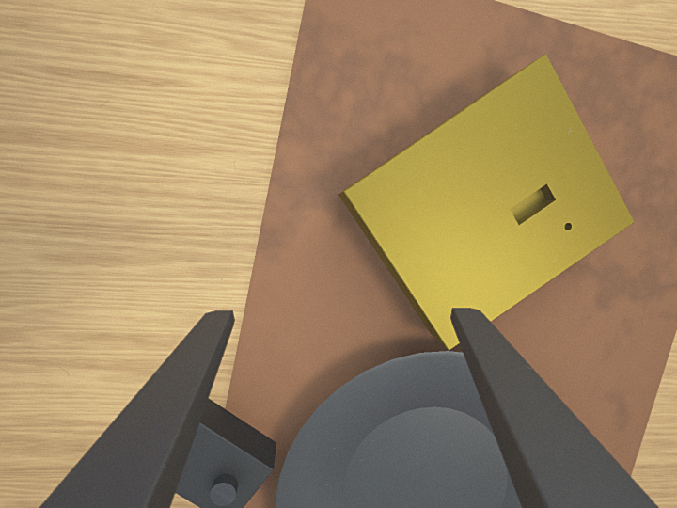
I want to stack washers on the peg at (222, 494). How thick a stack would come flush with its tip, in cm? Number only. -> 0.7
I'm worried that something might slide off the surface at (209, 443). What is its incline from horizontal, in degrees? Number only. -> 0
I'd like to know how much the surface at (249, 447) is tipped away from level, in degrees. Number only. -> 90
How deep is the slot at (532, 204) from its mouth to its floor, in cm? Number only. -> 0.7
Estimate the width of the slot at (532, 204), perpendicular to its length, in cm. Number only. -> 1.0
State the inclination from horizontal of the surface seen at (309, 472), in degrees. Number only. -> 15
